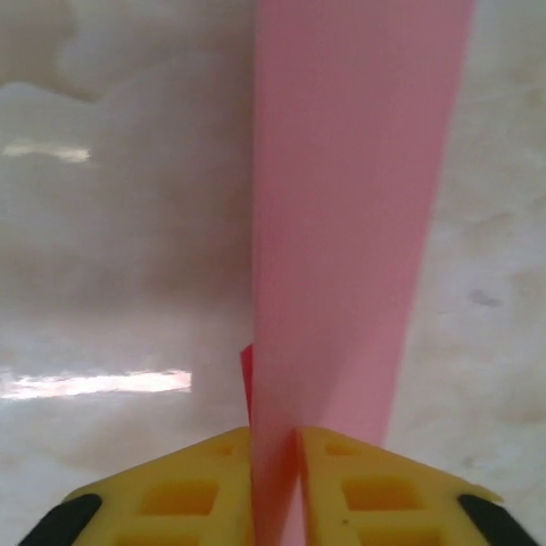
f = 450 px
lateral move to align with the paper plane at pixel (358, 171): Right 2.4 cm.
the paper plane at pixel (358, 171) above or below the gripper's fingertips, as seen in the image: Above.
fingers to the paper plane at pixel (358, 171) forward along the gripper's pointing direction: 6.7 cm.
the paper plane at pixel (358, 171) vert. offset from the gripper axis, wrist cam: Up 4.3 cm.
